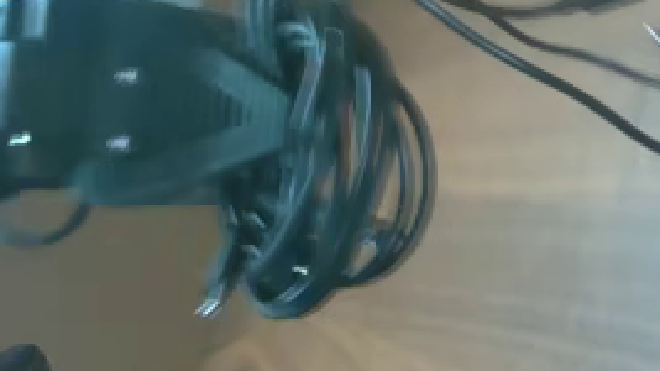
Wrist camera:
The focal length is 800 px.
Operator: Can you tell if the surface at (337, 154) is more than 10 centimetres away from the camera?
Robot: Yep.
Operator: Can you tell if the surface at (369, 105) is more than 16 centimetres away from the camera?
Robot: Yep.
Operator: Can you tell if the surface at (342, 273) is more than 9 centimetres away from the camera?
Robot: Yep.
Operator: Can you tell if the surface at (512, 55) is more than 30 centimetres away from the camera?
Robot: Yep.
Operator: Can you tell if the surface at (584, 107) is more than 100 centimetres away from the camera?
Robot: Nope.
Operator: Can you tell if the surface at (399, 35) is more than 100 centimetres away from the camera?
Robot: Nope.
